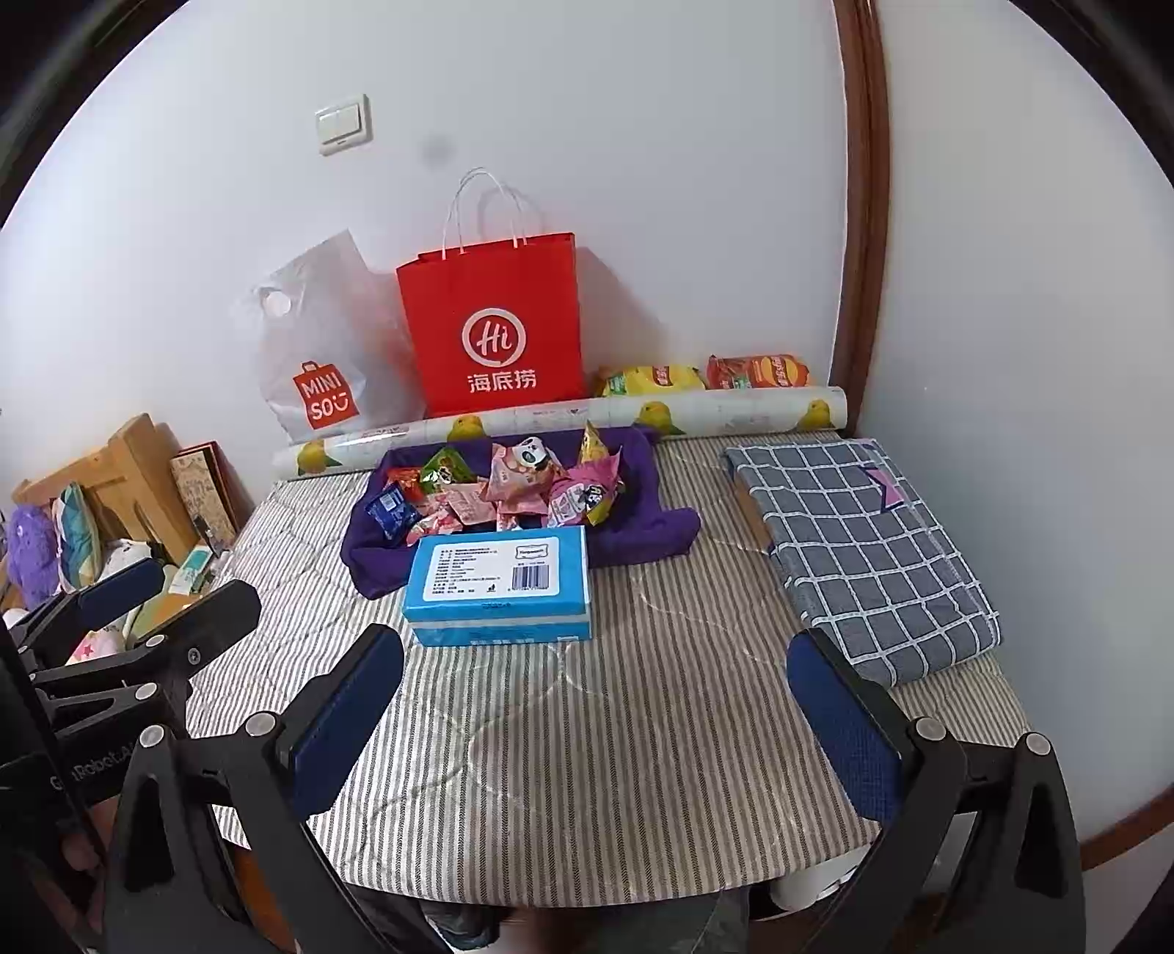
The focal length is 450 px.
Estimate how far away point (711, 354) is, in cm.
72.3
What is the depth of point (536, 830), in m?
0.252
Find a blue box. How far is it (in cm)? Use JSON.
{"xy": [515, 584], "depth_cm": 35.8}
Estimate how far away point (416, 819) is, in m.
0.252
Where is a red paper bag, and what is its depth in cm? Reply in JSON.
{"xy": [491, 312], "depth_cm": 53.3}
